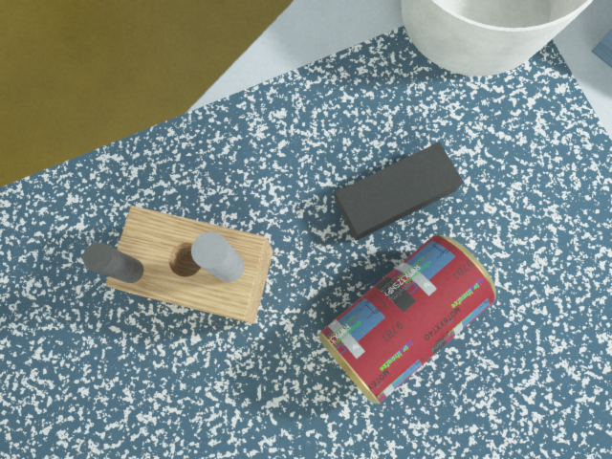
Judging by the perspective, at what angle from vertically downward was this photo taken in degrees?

13 degrees

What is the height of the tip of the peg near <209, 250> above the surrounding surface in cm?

6.9 cm

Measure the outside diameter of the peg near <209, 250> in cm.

2.2 cm

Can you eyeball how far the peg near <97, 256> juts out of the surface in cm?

6.0 cm

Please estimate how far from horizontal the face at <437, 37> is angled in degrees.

82 degrees

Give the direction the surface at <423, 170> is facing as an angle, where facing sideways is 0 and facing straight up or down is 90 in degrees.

90 degrees

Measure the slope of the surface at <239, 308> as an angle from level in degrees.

0 degrees

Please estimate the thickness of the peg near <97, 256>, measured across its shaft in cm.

1.8 cm

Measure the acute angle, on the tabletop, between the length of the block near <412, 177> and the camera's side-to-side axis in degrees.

26 degrees

